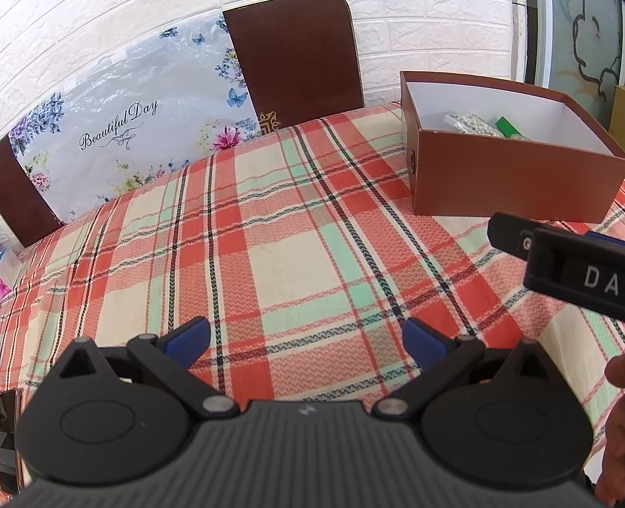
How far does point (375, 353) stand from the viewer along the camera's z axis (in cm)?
20.1

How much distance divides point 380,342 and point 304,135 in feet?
1.096

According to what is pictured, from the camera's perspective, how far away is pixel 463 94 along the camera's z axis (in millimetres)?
308

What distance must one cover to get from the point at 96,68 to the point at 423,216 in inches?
20.41

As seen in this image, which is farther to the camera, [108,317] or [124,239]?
[124,239]

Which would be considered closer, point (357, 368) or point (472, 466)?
point (472, 466)

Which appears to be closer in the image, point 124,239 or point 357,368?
point 357,368

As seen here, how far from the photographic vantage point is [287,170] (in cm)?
37.5

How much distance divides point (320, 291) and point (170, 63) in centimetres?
40.3

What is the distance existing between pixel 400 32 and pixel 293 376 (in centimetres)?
57.1

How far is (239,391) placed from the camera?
0.197 meters

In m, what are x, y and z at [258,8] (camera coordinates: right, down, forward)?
(-0.079, -0.372, 0.324)

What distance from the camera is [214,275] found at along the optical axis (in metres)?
0.275

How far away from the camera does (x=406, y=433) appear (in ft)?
0.164

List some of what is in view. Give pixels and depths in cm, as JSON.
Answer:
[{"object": "plaid worktop", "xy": [274, 249], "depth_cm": 28.7}]

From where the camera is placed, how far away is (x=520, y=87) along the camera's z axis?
275 millimetres

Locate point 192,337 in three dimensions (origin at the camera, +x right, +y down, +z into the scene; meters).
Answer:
(-0.048, 0.034, 0.107)

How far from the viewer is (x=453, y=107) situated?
325 mm
